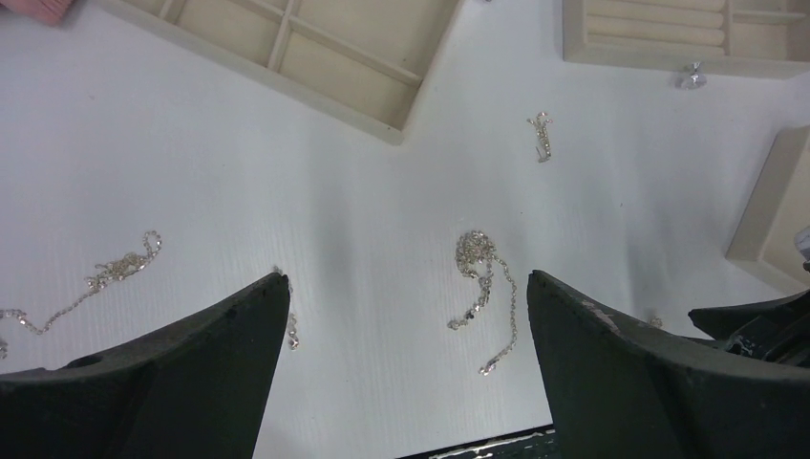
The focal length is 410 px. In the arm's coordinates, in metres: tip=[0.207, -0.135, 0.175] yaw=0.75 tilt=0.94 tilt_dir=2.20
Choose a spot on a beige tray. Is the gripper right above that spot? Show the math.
Beige tray: at (344, 53)
Where the gripper would land: (370, 266)
Gap right in the picture ≈ -0.020 m
Gap up in the picture ≈ 0.157 m
Picture right, in the arm's axes = (cos(yaw), sin(yaw)) = (cos(0.75), sin(0.75)) = (0.732, 0.682)
Picture up, in the arm's axes = (-sin(yaw), cos(yaw)) = (-0.682, 0.732)
Move = gap right × picture right + gap up × picture up = -0.020 × (0.732, 0.682) + 0.157 × (-0.682, 0.732) = (-0.122, 0.101) m
Target = tip + move = (0.207, -0.135) + (-0.122, 0.101) = (0.085, -0.034) m
Length of the move = √((-0.122)² + 0.101²) = 0.158 m
Lined up (within 0.02 m)? 0.158 ≥ 0.02, so no
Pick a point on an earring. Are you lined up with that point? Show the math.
Earring: at (541, 120)
Where the gripper would land: (370, 266)
Gap right in the picture ≈ 0.139 m
Gap up in the picture ≈ 0.117 m
Picture right, in the arm's axes = (cos(yaw), sin(yaw)) = (cos(0.75), sin(0.75)) = (0.732, 0.682)
Picture up, in the arm's axes = (-sin(yaw), cos(yaw)) = (-0.682, 0.732)
Move = gap right × picture right + gap up × picture up = 0.139 × (0.732, 0.682) + 0.117 × (-0.682, 0.732) = (0.022, 0.180) m
Target = tip + move = (0.207, -0.135) + (0.022, 0.180) = (0.229, 0.045) m
Length of the move = √(0.022² + 0.180²) = 0.181 m
Lined up (within 0.02 m)? 0.181 ≥ 0.02, so no
